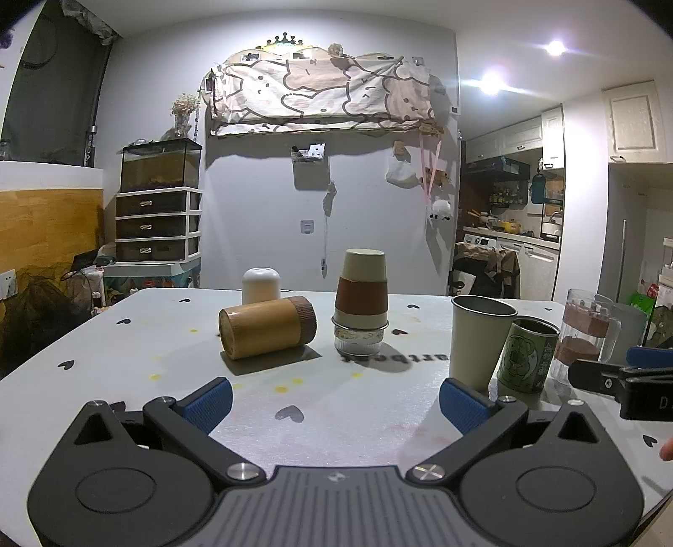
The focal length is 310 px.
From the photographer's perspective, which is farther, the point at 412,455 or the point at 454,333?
the point at 454,333

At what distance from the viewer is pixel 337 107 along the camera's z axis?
1.088 meters

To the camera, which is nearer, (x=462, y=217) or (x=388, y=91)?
(x=388, y=91)

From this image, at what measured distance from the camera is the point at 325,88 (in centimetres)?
106.8

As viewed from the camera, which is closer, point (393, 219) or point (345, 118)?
point (345, 118)

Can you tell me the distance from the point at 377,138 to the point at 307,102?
0.331 metres

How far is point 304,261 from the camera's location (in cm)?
131.0

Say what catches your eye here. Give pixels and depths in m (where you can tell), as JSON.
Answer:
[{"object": "white table", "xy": [126, 379], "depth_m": 0.314}, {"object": "bamboo cup", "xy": [267, 333], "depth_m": 0.391}, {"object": "small white cup", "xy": [261, 284], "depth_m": 0.449}, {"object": "upturned glass", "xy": [359, 340]}, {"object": "brown sleeve", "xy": [362, 290], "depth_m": 0.413}, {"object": "tank", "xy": [160, 170], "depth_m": 0.981}]

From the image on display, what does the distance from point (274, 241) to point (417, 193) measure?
2.107 feet

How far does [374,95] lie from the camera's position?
42.77 inches

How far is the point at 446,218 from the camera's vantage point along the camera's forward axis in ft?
4.144

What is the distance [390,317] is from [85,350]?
543 millimetres

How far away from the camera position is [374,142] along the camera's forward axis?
3.861 feet

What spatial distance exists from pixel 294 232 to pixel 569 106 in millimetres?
2053

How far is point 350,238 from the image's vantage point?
129.6 centimetres

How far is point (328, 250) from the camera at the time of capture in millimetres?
1306

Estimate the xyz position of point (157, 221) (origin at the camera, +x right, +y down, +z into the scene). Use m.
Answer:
(-0.661, -0.319, 0.999)

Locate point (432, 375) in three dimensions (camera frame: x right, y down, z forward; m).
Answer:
(0.125, 0.087, 0.385)
